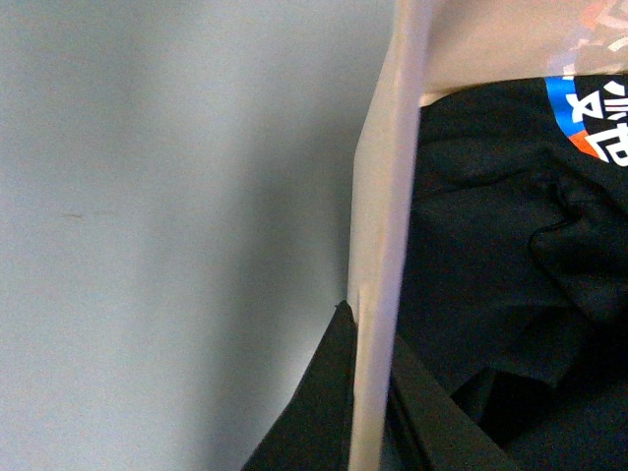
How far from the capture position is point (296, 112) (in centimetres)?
32.3

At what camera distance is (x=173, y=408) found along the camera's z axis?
0.309 meters

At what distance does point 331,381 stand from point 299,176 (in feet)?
0.854

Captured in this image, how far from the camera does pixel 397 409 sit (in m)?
0.069

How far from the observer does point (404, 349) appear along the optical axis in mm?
78

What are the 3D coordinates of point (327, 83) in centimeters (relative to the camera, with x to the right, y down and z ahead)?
(1.1, -12.5, 32.4)

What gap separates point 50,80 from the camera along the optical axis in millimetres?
326

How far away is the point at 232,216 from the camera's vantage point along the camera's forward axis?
0.318 meters

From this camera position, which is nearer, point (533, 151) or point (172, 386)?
point (533, 151)

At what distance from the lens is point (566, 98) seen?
0.785 ft

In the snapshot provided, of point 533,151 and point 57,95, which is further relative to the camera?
point 57,95

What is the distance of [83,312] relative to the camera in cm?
31.4

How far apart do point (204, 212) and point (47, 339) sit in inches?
6.41

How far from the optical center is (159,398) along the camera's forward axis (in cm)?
31.0

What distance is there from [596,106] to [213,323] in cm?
30.2

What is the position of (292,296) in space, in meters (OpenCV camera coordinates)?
(-0.017, 0.049, 0.313)

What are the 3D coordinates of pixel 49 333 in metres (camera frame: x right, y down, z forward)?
(-0.214, 0.080, 0.313)

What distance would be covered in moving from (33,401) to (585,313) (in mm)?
410

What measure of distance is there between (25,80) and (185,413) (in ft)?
1.003

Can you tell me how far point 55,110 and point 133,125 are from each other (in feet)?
0.220

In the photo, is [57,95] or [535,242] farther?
[57,95]
